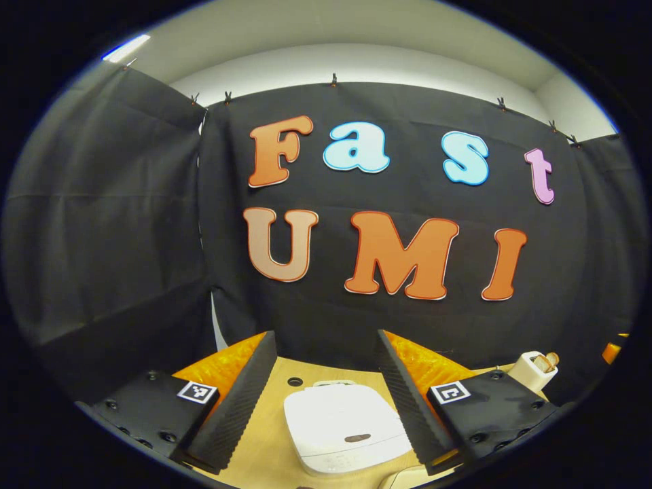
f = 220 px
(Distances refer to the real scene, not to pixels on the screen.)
The distance separating pixel (164, 262) and pixel (443, 376) is roughly 84.1 cm.
Seen from the camera, pixel (423, 161) lies at a depth of 59.0 cm.
From the lens, pixel (383, 103) is about 59.5 cm away.
In this photo, of pixel (443, 376) and pixel (164, 262), the more distant one is pixel (164, 262).
Pixel (276, 311) sits 80.8 cm from the camera.
Pixel (207, 304) and pixel (489, 208) sit about 119.1 cm from each other.
In camera coordinates, pixel (207, 304) has a depth of 84.2 cm.
Pixel (489, 208) appears at a camera distance of 55.2 cm.
